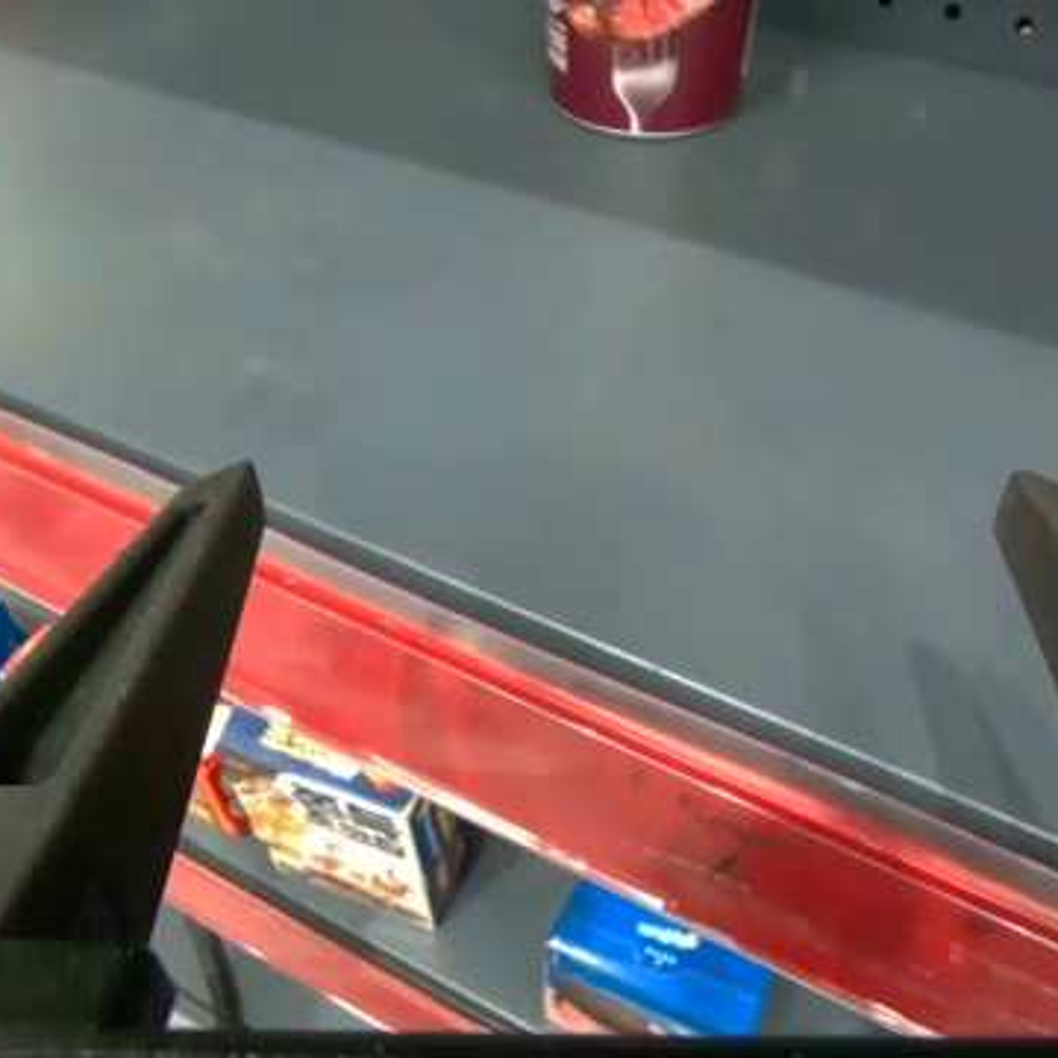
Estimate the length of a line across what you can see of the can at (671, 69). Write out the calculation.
True span ≈ 6.2 cm
Edge pixels: (551, 69), (745, 69)
Span in the image = 745 - 551 = 194 px
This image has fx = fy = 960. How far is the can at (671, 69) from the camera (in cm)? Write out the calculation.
Distance from the camera = focal length · true span / span in the image = 960 · 6.2 / 194 = 30.7 cm
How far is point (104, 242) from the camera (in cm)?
25.8
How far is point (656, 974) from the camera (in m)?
0.40
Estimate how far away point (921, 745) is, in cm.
16.7
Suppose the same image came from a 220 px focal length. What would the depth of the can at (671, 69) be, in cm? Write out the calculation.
Distance from the camera = focal length · true span / span in the image = 220 · 6.2 / 194 = 7.0 cm
